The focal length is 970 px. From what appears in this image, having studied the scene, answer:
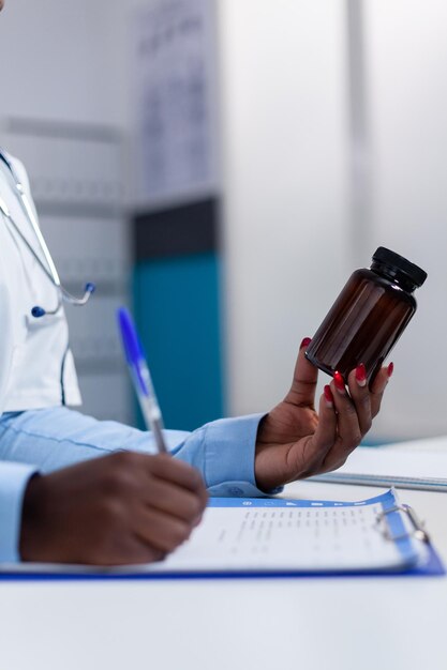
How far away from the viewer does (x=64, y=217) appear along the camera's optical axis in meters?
3.31

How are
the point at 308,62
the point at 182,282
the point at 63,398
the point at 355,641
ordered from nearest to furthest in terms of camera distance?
the point at 355,641, the point at 63,398, the point at 308,62, the point at 182,282

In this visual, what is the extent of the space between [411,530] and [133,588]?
0.62 feet

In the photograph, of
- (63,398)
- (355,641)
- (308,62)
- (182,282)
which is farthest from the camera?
(182,282)

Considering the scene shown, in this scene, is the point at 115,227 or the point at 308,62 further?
the point at 115,227

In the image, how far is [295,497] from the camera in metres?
0.90

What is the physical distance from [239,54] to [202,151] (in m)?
0.35

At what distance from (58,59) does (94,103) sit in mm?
200

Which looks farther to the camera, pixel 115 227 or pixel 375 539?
pixel 115 227

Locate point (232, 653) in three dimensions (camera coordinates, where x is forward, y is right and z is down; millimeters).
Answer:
(451, 4, 148)

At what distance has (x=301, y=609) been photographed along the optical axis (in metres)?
0.51

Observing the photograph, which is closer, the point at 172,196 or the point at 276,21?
the point at 276,21

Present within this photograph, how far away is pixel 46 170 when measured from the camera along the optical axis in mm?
3297

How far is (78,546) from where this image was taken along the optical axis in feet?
1.79

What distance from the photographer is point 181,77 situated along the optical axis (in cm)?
325

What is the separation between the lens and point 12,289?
104 cm

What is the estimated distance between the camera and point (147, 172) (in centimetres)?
344

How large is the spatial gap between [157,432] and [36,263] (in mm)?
587

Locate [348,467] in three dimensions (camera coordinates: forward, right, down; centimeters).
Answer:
(108, 14, 15)

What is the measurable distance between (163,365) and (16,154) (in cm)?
86

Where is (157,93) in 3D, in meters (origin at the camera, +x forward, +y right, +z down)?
(3.39, -0.23, -0.84)

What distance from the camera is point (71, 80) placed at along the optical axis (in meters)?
3.41

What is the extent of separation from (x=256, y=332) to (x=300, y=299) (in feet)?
0.71
